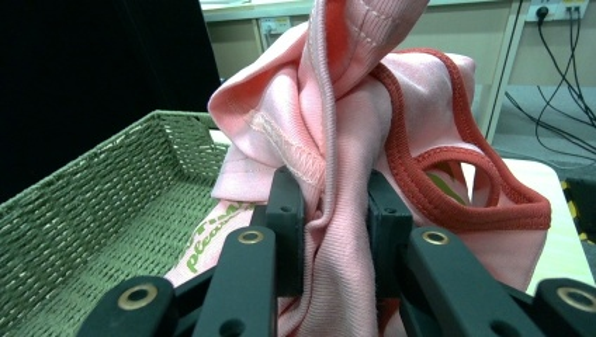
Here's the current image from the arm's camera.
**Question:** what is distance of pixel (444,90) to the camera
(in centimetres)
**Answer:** Close to 15.1 centimetres.

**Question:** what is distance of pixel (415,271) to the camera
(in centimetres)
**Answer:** Close to 6.8 centimetres.

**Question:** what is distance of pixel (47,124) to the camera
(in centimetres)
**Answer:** Close to 95.5 centimetres.

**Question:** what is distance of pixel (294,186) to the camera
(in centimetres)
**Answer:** Close to 9.0 centimetres.

